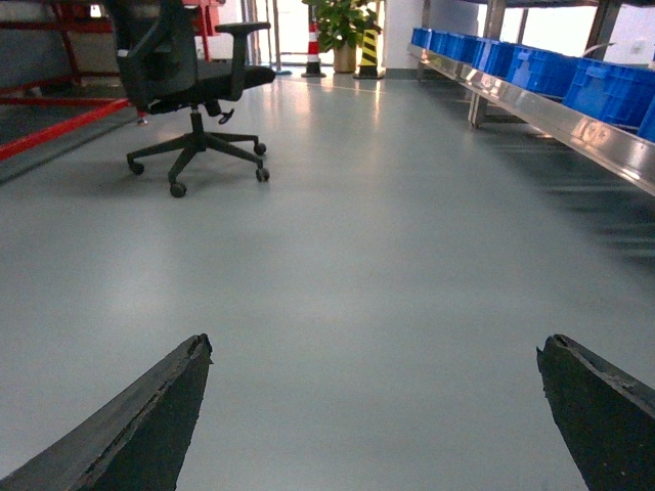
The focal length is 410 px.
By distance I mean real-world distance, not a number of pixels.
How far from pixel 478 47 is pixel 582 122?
3.807 feet

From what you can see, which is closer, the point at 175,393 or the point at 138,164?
the point at 175,393

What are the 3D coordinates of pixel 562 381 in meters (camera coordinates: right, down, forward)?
(0.050, 0.028, 0.089)

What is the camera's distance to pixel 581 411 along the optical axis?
84 mm

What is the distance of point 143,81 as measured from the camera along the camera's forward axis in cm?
148.8

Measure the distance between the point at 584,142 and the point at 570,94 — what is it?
27.9 centimetres

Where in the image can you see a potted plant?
(338, 27)

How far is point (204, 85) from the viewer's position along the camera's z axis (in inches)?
60.09

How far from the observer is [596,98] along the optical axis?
1.261 metres

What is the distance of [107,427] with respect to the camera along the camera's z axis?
70 millimetres

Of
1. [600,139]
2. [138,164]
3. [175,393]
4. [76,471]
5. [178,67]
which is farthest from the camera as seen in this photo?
[138,164]

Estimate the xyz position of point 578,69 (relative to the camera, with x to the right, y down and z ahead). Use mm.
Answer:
(811, -616, 1346)

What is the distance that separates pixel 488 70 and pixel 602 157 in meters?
1.059

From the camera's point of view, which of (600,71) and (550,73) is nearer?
(600,71)

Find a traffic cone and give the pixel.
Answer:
(313, 50)

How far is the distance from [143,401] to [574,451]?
89 millimetres

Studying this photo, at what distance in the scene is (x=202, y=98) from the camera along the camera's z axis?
5.159 feet

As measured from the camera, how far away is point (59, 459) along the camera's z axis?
6.3cm

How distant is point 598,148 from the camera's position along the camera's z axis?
1.154m
